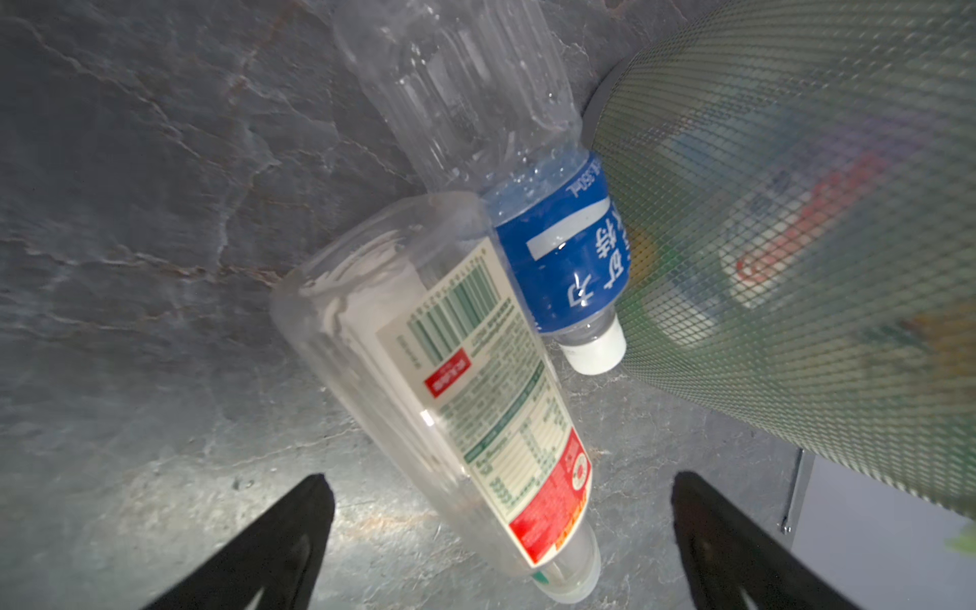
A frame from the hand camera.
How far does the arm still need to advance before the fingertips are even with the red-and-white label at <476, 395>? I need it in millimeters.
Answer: roughly 10 millimeters
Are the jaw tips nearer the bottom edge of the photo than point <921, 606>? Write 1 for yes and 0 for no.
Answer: 0
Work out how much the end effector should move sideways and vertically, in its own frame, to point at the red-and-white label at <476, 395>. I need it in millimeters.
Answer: 4 millimeters to the left, 24 millimeters up
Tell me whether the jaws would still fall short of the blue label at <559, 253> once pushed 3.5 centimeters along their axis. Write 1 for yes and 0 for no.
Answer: 1
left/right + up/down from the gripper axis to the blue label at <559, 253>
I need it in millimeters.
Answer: 23 millimeters to the right, 48 millimeters up
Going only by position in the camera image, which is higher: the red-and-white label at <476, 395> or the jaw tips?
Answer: the red-and-white label at <476, 395>
